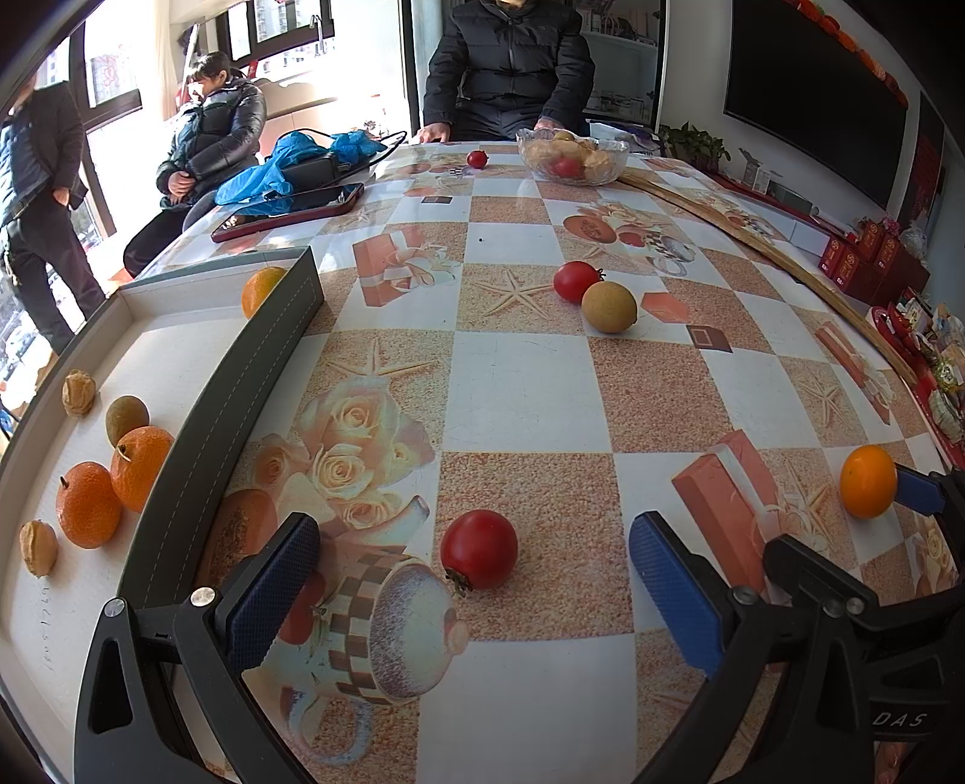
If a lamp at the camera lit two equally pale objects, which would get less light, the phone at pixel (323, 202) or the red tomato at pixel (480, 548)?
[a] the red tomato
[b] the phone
b
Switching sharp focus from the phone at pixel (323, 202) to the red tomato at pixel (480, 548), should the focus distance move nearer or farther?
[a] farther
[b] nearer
b
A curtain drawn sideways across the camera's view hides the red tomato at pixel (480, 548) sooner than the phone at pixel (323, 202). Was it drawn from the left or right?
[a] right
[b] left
a
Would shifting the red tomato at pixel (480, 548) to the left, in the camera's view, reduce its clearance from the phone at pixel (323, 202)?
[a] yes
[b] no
a
